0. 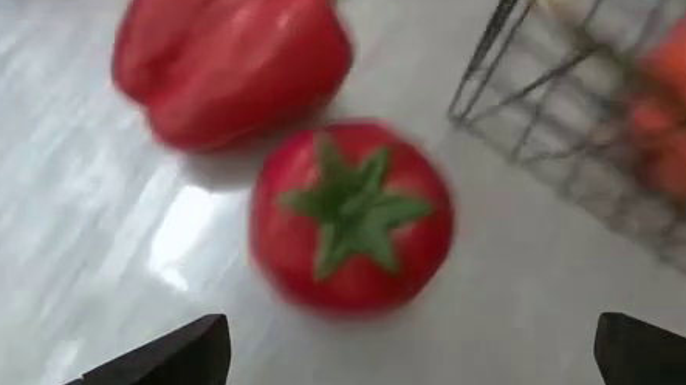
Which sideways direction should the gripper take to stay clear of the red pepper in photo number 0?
right
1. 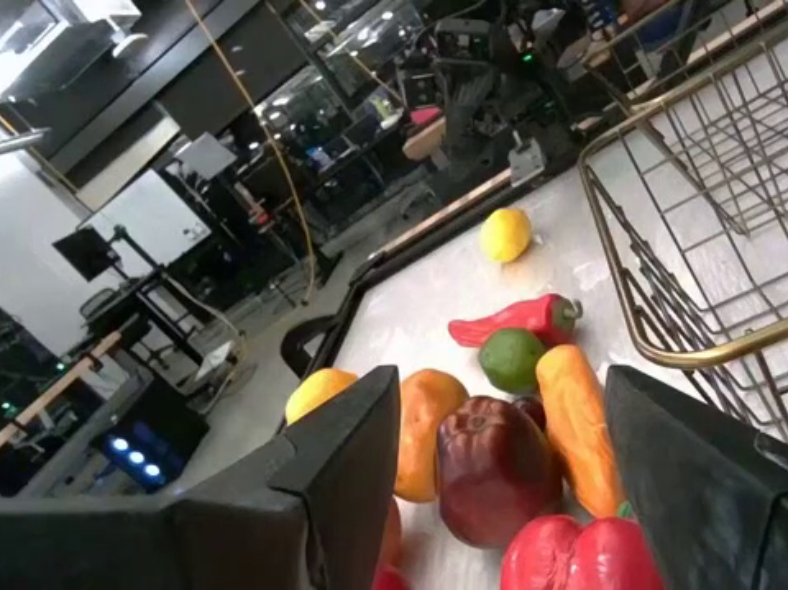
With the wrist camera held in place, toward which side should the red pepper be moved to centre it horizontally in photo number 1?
left
